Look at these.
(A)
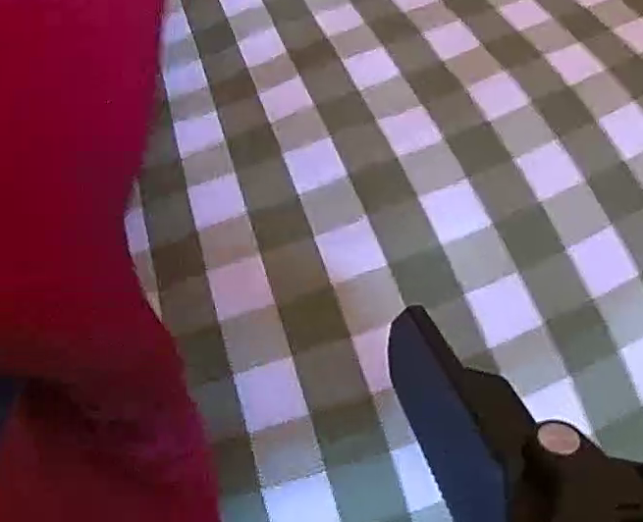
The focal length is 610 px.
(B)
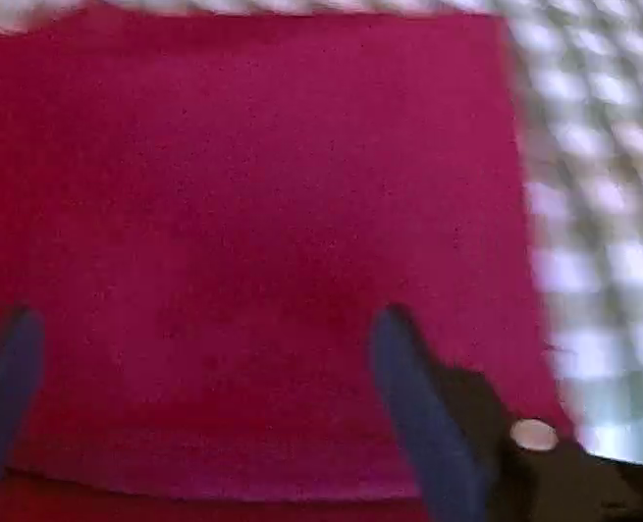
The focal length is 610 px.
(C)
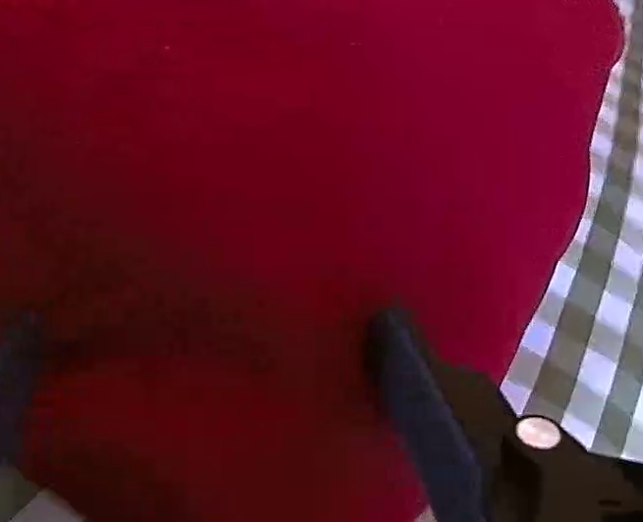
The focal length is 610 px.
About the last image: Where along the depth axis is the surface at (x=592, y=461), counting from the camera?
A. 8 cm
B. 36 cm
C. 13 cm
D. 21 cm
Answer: A
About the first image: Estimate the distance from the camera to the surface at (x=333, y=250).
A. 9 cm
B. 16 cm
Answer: B
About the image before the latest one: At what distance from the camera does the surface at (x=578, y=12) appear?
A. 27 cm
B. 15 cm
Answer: A
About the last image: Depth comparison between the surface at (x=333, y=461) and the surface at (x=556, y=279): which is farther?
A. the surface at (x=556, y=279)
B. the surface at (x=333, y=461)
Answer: A
